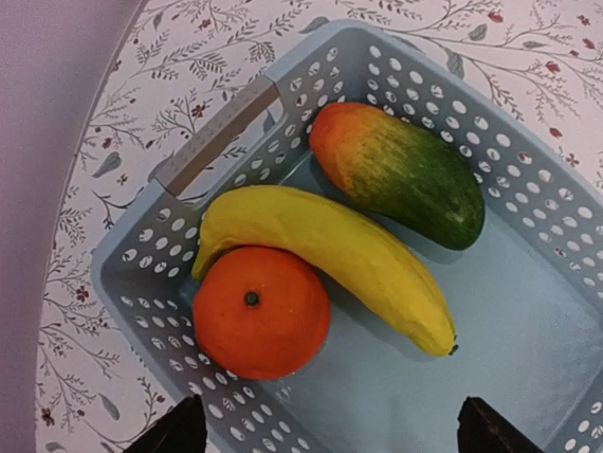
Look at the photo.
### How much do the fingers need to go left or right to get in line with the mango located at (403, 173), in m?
From here, 0.039 m to the right.

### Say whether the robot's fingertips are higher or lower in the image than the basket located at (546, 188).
In the image, the robot's fingertips appear lower than the basket located at (546, 188).

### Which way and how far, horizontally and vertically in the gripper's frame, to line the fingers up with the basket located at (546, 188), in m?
Aligning the claw with the basket located at (546, 188) in the gripper frame takes 0.117 m to the right and 0.036 m up.

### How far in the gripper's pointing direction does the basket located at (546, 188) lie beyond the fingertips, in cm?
The basket located at (546, 188) is 10.5 cm ahead.

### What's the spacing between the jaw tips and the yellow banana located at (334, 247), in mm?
About 90 mm from the yellow banana located at (334, 247).

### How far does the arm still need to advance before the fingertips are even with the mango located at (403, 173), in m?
About 0.126 m along the axis.

